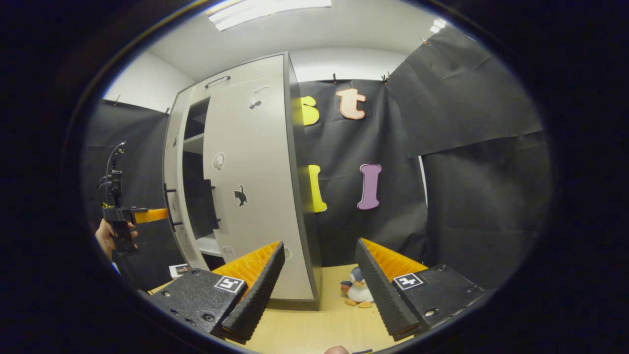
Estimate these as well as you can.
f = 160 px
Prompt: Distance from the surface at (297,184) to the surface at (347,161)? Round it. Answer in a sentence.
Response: The surface at (347,161) and the surface at (297,184) sit about 0.57 m from each other.

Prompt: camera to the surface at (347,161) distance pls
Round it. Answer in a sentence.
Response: The image puts the surface at (347,161) at a depth of 0.88 m.

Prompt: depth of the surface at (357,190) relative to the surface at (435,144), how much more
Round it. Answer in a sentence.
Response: The extra depth of the surface at (357,190) over the surface at (435,144) is 0.31 m.

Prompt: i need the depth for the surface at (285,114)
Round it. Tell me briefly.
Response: The surface at (285,114) is at a depth of 0.37 m.

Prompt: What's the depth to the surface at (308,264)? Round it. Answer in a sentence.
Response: The z-distance from the camera to the surface at (308,264) is 0.37 m.

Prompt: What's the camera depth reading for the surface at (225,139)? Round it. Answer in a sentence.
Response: The surface at (225,139) appears at a camera distance of 0.38 m.

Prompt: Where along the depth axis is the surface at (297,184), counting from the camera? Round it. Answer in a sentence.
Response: Seen from the camera, the surface at (297,184) lies at a depth of 0.37 m.

